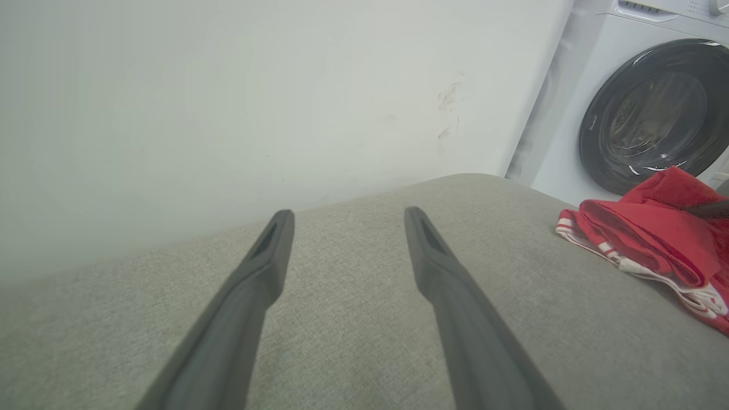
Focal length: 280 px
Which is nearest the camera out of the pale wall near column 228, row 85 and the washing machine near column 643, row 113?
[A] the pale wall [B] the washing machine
A
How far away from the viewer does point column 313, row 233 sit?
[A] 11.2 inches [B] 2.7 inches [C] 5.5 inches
A
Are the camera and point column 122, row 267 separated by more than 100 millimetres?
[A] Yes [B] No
A
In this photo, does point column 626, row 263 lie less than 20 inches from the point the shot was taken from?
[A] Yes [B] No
A
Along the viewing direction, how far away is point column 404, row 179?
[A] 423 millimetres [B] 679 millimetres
B
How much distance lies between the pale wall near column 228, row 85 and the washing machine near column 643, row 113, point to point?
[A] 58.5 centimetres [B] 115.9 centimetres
B
